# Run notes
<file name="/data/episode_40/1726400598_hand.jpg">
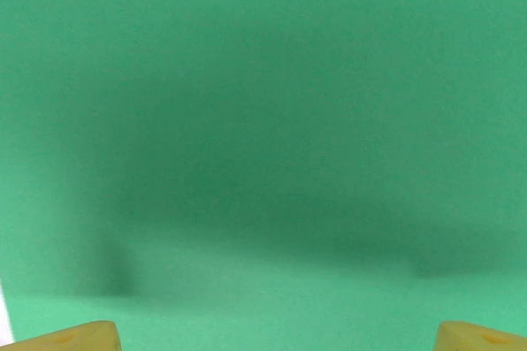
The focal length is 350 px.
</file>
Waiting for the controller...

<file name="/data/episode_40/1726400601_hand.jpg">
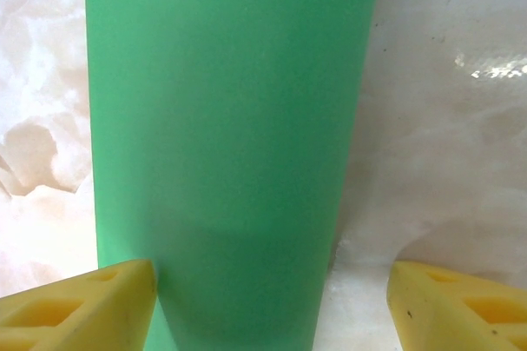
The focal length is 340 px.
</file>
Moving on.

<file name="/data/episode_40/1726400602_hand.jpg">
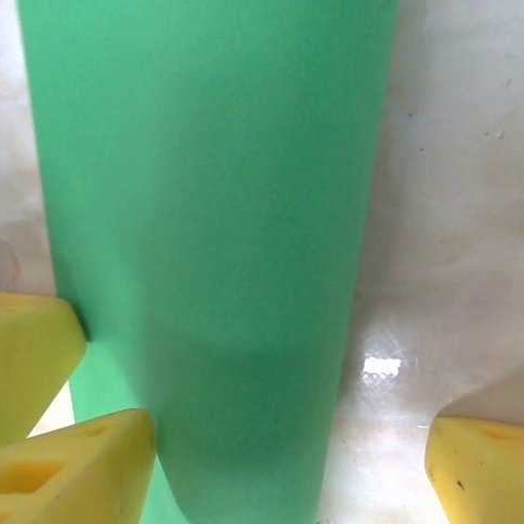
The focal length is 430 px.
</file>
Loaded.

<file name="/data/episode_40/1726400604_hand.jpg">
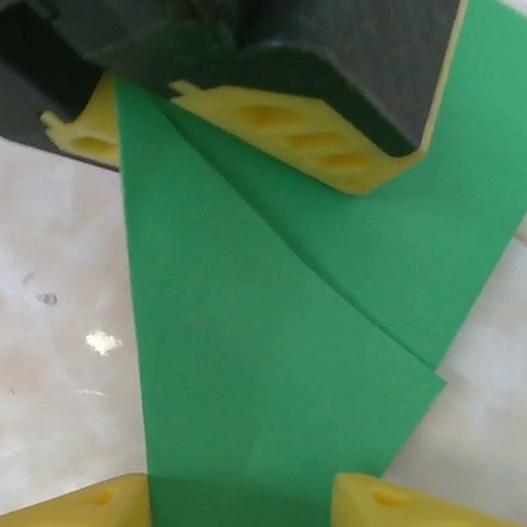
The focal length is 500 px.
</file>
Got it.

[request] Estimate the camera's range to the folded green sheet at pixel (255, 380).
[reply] Somewhere near 10.6 centimetres.
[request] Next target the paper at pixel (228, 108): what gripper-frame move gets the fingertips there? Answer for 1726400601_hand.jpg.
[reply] Approximately 1.1 centimetres to the left, 4.6 centimetres up and 0.7 centimetres forward.
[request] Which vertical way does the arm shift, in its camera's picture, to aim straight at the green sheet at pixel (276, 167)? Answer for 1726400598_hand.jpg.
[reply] Should be up.
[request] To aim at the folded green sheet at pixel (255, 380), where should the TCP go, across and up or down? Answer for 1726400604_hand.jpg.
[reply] Go 0.2 centimetres to the right and 1.2 centimetres up.
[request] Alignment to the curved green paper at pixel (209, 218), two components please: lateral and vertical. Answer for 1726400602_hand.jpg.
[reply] 1.6 centimetres to the left and 4.6 centimetres up, roughly.
